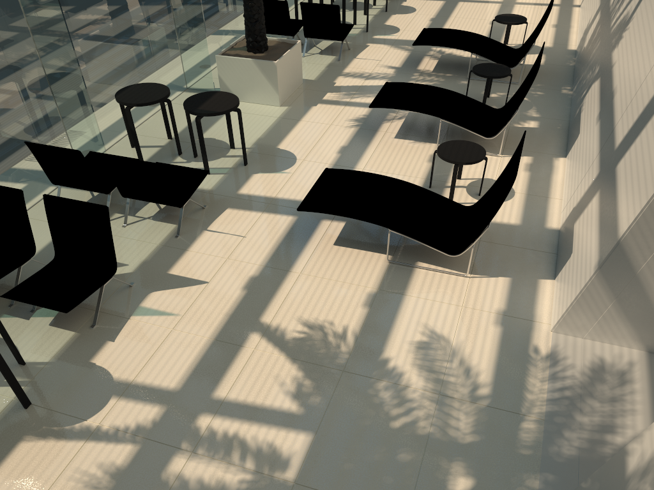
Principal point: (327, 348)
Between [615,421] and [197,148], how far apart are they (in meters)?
6.16

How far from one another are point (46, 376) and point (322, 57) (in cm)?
798

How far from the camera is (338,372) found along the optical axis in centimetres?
471

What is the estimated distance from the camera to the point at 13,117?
6.10m

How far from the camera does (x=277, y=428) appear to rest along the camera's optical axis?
14.1 feet

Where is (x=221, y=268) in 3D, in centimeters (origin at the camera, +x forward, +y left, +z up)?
(572, 108, 82)

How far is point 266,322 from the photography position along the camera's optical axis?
5.15m

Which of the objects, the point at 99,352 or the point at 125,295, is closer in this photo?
the point at 99,352

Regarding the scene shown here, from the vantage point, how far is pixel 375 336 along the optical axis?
500cm

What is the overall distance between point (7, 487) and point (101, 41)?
5.82 m

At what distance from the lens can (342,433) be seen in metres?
4.26

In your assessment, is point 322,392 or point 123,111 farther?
point 123,111

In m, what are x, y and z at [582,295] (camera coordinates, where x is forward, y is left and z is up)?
(4.65, -2.13, 0.44)

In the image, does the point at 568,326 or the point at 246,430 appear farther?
the point at 568,326

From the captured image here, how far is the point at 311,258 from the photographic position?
19.1ft

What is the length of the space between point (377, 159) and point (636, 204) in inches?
151

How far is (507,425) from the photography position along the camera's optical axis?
4292 mm

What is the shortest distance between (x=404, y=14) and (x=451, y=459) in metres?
11.1

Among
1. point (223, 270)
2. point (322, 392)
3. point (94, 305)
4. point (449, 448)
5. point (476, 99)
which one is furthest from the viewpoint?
point (476, 99)

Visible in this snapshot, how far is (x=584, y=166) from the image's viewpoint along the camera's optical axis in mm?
6140

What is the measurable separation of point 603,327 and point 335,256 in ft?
8.65

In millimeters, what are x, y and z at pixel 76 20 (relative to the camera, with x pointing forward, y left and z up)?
(6620, 2980, 3901)

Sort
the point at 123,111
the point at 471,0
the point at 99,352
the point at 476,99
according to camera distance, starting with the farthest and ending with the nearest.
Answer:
the point at 471,0
the point at 476,99
the point at 123,111
the point at 99,352
